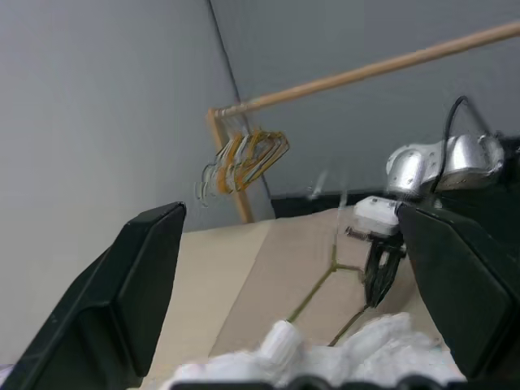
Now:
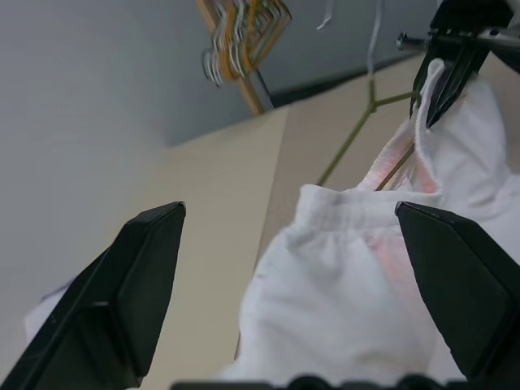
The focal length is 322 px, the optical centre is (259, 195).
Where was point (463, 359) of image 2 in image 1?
on the gripper
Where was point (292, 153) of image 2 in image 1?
[262, 267]
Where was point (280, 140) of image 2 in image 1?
[257, 252]
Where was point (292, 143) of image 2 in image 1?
[265, 258]
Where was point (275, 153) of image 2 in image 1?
[248, 264]
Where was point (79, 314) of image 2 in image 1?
on the gripper
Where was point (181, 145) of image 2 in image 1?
hidden
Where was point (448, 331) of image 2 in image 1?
on the gripper
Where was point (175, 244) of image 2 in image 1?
on the gripper
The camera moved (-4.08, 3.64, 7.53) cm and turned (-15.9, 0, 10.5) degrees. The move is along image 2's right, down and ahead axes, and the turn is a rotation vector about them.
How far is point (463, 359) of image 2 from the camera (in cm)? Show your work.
Same point in image 1: it moves with the camera, so can't triangulate
Estimated depth: about 7.1 cm
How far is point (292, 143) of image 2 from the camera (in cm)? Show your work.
Same point in image 1: (265, 258)
Lens distortion: small
With the camera's turn undone = (265, 258) rotated by (15.9, 0, -10.5) degrees = (268, 166)
Disparity in x = 268 - 292 = -24 px
Pixels from centre = 268 - 259 = 9 px
Depth = (focal length * move right - pixels from centre * move ahead) / disparity = (322 * (-4.08) - 9 * 7.53) / (-24) = (-1313.76 - 67.77) / (-24) = -1381.53 / (-24) = 57.6 cm
